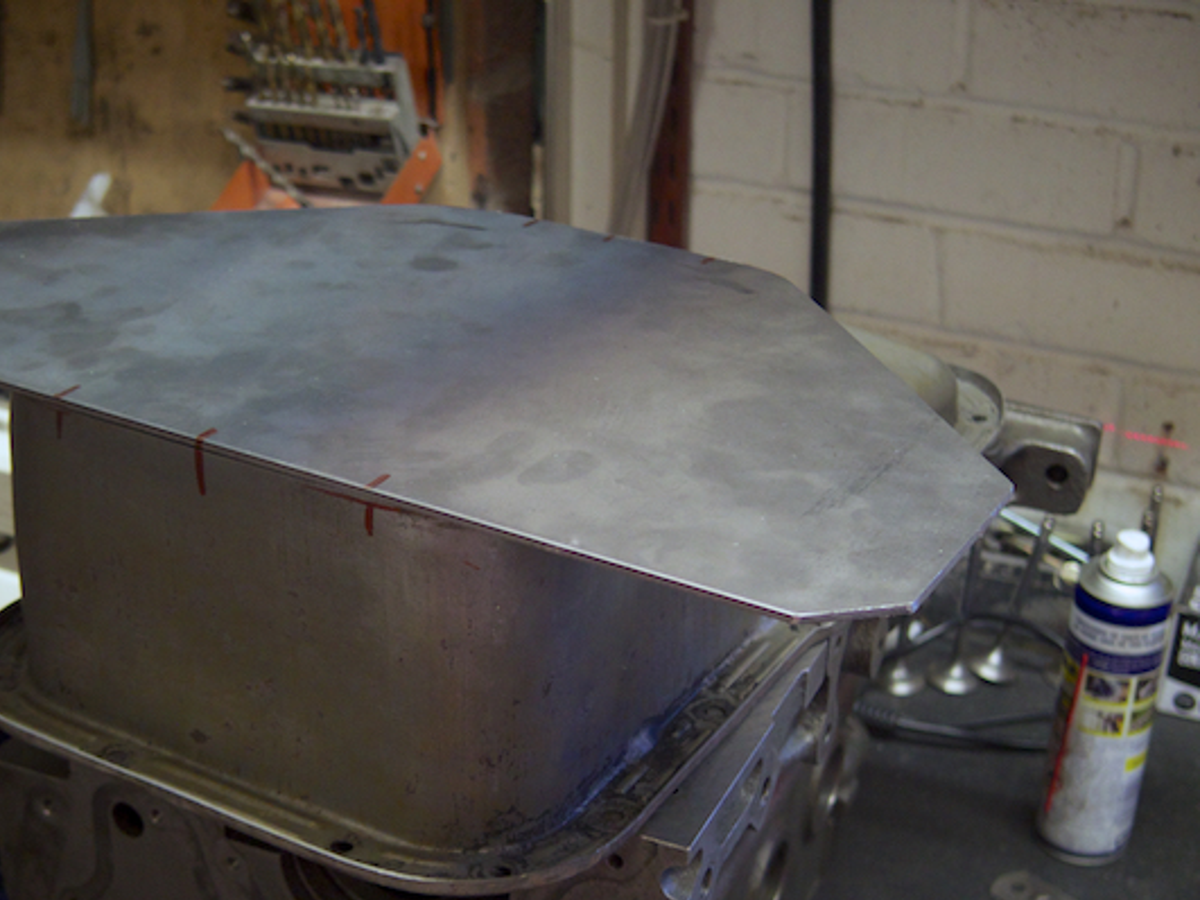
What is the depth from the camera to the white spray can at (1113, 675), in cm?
112.3
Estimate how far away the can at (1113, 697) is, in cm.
112.3
